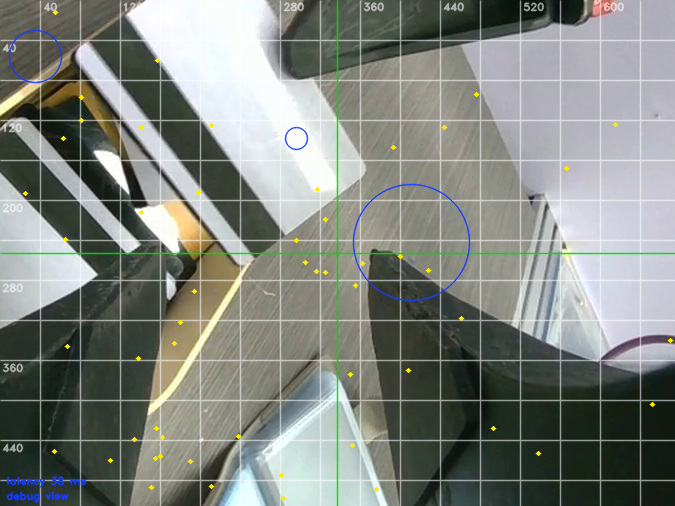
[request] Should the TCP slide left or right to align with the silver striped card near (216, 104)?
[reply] Left
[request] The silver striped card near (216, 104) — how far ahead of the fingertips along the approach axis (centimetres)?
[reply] 4.4 centimeters
